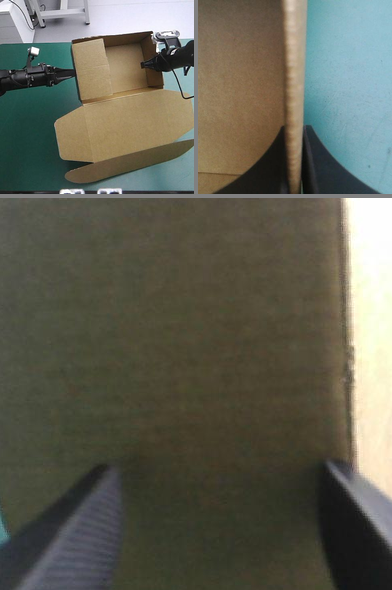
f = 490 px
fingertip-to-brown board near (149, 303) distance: 5.0 centimetres.
